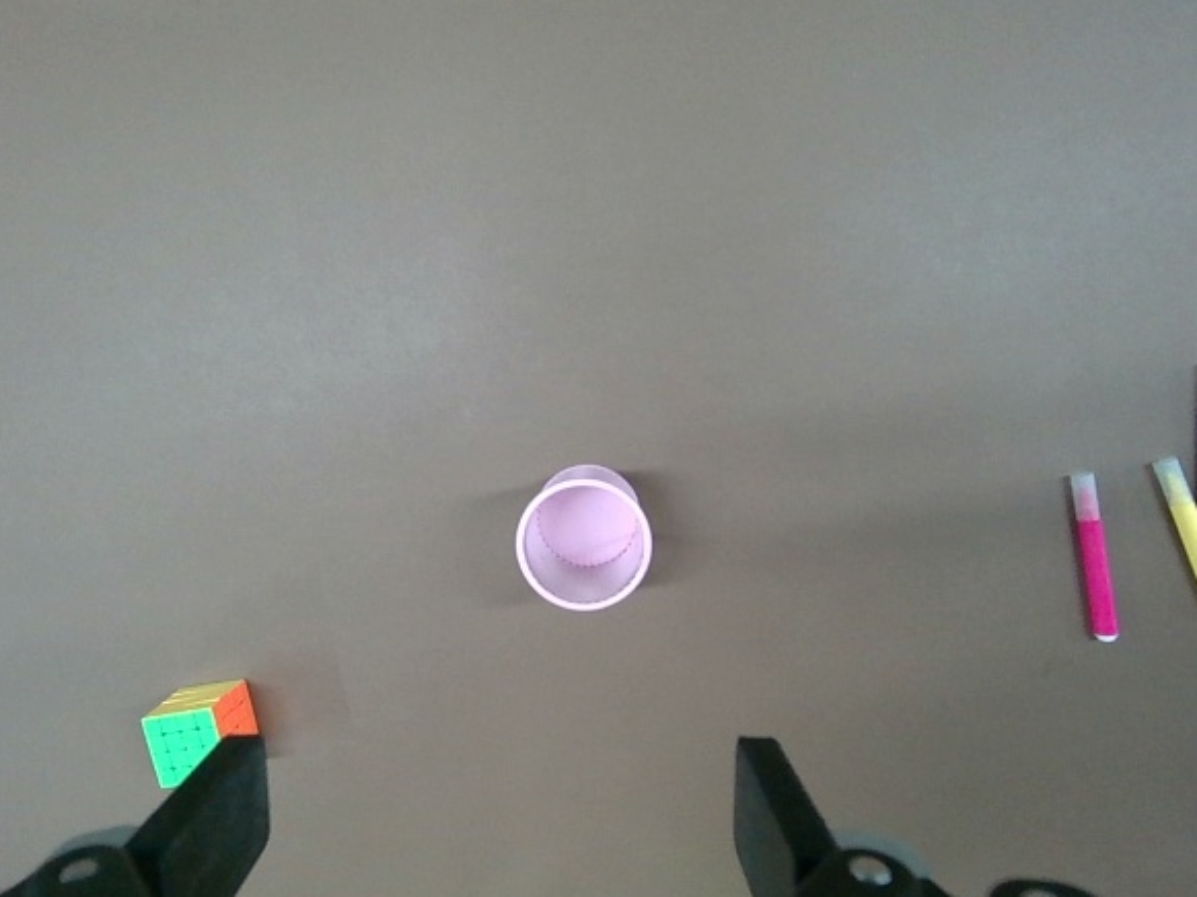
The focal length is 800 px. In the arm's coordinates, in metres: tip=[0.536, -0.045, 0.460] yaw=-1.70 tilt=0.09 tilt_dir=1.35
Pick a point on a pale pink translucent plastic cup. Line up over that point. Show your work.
Pale pink translucent plastic cup: pixel (583, 531)
Going straight down, the gripper lands at: (593, 522)
Gap right in the picture ~ -0.008 m
Gap up in the picture ~ -0.007 m
Picture right, in the arm's axes = (cos(yaw), sin(yaw)) = (cos(-1.70), sin(-1.70)) = (-0.129, -0.992)
Picture up, in the arm's axes = (-sin(yaw), cos(yaw)) = (0.992, -0.129)
Move = gap right * picture right + gap up * picture up = -0.008 * (-0.129, -0.992) + (-0.007) * (0.992, -0.129) = (-0.006, 0.009) m
New position = tip + move = (0.536, -0.045) + (-0.006, 0.009) = (0.530, -0.036) m
Length of the move = sqrt((-0.006)**2 + 0.009**2) = 0.011 m
Already lined up (within 0.02 m)? 0.011 < 0.02, so yes
